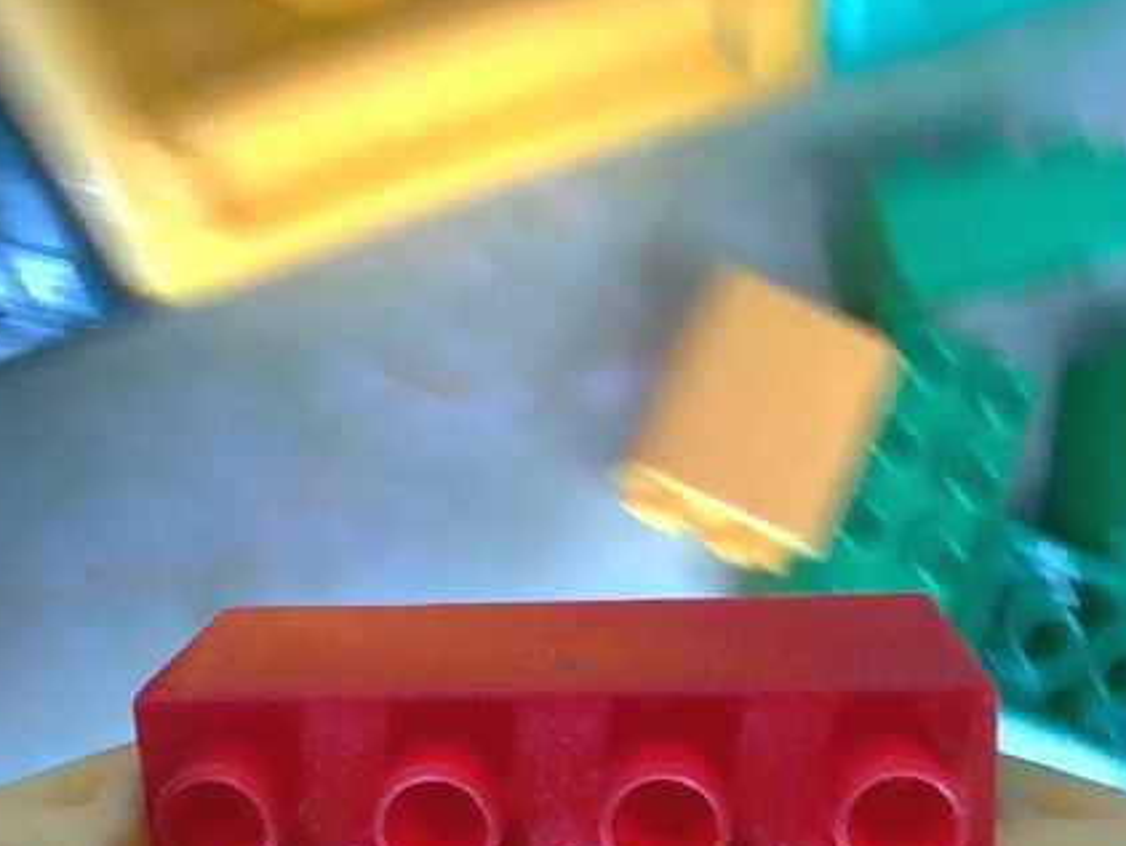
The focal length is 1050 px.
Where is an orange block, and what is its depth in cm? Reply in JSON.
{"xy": [748, 460], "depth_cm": 17.3}
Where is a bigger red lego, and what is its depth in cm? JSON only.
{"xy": [636, 825], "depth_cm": 7.1}
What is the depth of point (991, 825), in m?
0.071
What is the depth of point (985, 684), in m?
0.070
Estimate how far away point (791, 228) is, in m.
0.212
